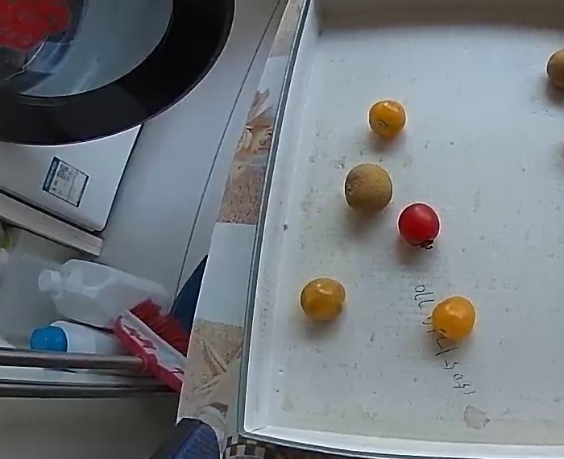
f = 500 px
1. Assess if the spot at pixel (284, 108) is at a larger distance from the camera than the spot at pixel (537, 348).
yes
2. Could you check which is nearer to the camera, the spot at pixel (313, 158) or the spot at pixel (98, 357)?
spot at pixel (313, 158)
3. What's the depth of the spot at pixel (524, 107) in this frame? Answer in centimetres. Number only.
26.0
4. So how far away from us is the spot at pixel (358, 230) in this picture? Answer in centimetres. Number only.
27.3
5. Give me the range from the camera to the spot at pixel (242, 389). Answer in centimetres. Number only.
23.8
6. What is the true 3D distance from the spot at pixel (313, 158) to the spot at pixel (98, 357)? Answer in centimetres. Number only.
43.5
